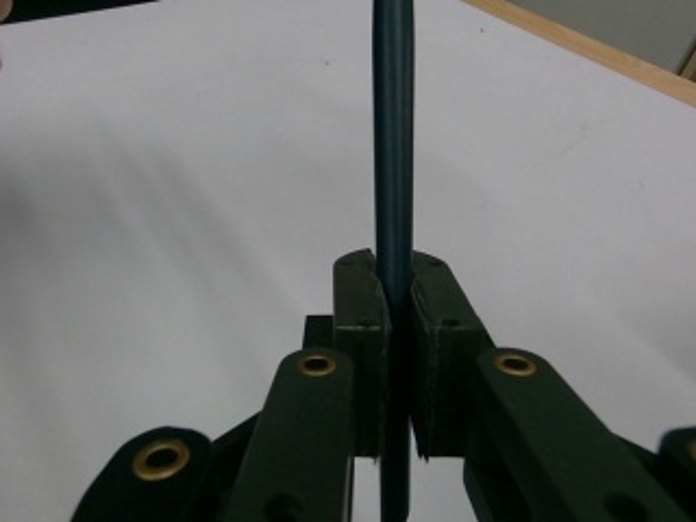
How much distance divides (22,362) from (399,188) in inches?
7.25

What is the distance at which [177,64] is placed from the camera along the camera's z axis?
36.1 centimetres

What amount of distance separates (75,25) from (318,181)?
0.30 meters

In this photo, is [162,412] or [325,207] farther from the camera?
[325,207]

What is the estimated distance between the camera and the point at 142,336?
7.74 inches

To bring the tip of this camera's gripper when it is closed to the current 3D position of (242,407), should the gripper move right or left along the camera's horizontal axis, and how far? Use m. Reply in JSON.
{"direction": "left", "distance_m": 0.048}

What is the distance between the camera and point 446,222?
25.2cm

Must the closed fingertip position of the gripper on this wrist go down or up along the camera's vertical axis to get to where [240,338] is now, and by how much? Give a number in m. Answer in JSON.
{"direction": "down", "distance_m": 0.026}

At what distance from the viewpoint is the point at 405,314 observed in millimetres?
82

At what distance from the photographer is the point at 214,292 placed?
0.21 metres

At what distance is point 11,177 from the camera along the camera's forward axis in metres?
0.26

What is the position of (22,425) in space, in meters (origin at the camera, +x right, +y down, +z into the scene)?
(-0.118, 0.060, 0.169)

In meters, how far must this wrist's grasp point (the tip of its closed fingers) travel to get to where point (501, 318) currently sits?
0.12

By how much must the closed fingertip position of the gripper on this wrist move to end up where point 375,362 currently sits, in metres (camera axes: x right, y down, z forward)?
(-0.004, 0.009, -0.039)

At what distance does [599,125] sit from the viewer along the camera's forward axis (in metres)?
0.33

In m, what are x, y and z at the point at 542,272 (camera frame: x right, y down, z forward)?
(0.095, 0.006, 0.231)

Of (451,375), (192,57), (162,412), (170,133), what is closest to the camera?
(451,375)

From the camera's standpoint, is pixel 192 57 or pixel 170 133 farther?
pixel 192 57

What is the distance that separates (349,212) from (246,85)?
0.15m

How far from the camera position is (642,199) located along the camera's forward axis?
0.900 feet

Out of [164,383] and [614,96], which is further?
[614,96]

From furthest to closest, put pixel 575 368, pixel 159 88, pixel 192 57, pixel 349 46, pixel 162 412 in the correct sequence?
pixel 349 46, pixel 192 57, pixel 159 88, pixel 575 368, pixel 162 412

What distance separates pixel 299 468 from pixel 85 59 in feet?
1.33

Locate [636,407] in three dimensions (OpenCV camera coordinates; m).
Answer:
(0.113, 0.058, 0.185)

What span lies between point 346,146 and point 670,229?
18.9 cm

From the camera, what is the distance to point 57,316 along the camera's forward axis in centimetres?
20.1

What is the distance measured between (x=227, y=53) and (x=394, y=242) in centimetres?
35.7
